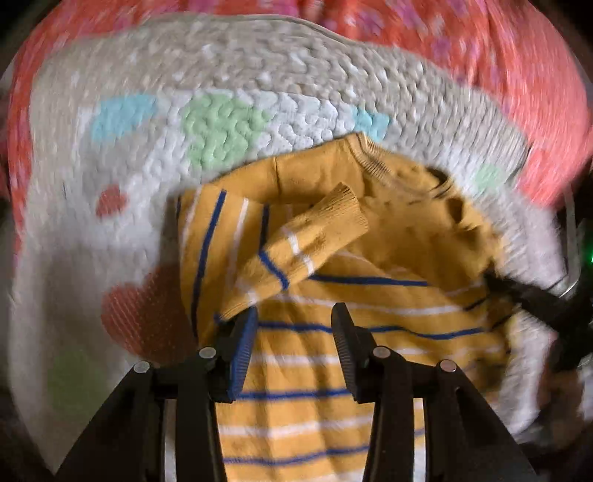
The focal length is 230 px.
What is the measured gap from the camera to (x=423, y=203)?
0.223 m

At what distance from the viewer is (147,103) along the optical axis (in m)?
0.185

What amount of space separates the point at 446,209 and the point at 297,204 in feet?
0.605

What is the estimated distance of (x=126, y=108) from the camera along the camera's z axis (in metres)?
0.179

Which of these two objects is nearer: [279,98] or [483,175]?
[279,98]

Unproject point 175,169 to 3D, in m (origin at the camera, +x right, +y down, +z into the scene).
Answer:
(-0.123, -0.082, 0.204)

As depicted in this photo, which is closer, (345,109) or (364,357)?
(364,357)

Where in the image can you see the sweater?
[333,370]

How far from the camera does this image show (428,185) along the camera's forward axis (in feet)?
0.755

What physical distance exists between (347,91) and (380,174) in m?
0.104

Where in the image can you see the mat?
[241,85]

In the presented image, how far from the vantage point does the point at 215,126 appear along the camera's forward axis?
8.38 inches

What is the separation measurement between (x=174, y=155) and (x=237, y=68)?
12.1 centimetres

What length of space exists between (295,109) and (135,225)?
0.673 feet

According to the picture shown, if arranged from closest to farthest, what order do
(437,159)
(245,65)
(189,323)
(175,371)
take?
(175,371) → (189,323) → (245,65) → (437,159)

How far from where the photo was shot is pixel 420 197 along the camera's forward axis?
0.225 metres

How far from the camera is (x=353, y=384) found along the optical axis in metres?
0.072

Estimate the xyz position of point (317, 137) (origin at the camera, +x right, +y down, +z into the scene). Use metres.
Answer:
(0.025, -0.120, 0.223)

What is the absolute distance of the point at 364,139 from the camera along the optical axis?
0.226m
